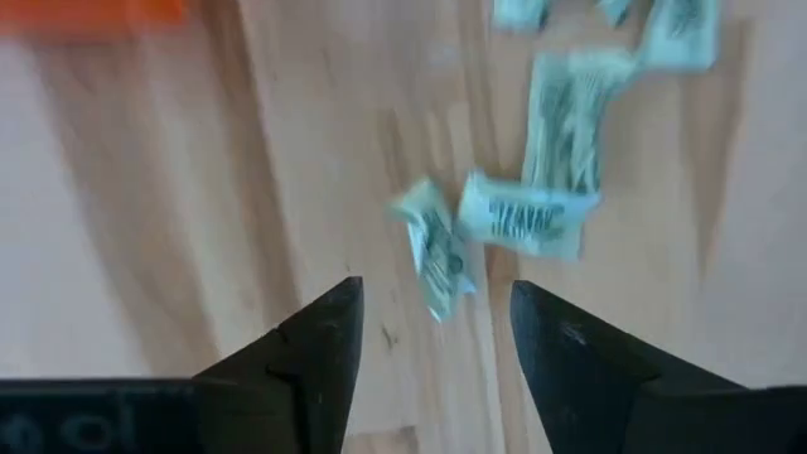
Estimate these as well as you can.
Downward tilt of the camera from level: 79°
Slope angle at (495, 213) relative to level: 22°
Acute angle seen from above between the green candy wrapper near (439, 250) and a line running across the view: 71°
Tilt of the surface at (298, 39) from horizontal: 0°
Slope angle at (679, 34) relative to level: 2°
